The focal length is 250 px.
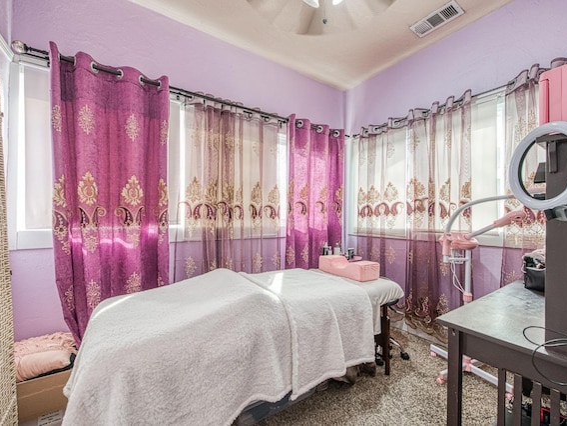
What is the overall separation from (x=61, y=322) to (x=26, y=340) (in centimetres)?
18

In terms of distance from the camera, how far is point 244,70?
2.42m

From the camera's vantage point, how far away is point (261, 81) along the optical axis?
2.52m

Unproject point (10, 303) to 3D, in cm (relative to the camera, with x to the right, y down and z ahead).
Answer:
(-119, 39, 112)

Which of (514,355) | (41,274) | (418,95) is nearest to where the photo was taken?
(514,355)

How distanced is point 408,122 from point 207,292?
7.68ft

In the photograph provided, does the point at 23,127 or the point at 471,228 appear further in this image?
the point at 471,228

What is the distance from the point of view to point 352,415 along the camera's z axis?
4.65 feet

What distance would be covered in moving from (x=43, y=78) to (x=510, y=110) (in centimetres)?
324

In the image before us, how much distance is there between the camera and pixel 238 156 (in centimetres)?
224

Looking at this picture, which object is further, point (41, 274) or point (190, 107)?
point (190, 107)

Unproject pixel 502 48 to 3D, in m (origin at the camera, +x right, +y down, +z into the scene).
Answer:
(1.71, -1.28, 1.86)

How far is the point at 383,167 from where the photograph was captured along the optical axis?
102 inches

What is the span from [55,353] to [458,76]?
11.5ft

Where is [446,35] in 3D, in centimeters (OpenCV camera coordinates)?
(147, -160, 218)

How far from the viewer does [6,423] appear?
39.5 inches

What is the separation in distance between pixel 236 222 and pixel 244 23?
169 cm

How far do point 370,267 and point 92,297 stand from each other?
1905 millimetres

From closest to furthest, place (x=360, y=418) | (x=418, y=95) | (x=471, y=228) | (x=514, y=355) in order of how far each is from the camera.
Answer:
(x=514, y=355) → (x=360, y=418) → (x=471, y=228) → (x=418, y=95)

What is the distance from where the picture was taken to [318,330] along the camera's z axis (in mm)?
1320

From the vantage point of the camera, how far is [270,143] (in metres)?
2.45

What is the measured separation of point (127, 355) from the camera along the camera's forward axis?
844 mm

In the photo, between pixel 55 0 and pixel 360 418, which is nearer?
pixel 360 418
